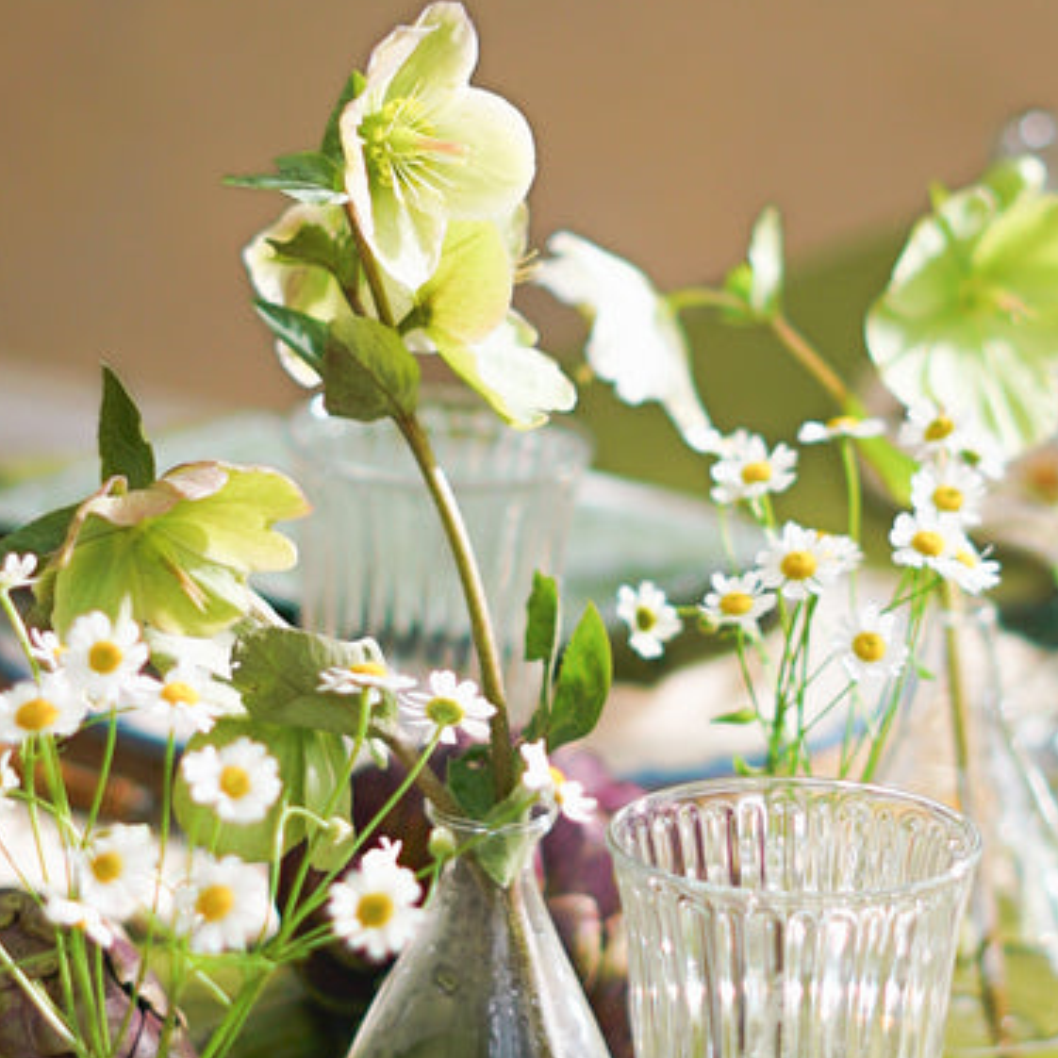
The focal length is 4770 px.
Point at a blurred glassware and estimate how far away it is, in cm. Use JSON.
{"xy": [405, 538], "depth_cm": 128.7}
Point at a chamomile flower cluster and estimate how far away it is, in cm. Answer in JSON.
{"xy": [824, 584], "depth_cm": 105.7}
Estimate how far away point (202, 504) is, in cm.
98.0
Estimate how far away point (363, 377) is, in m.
0.97
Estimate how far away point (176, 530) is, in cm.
98.4
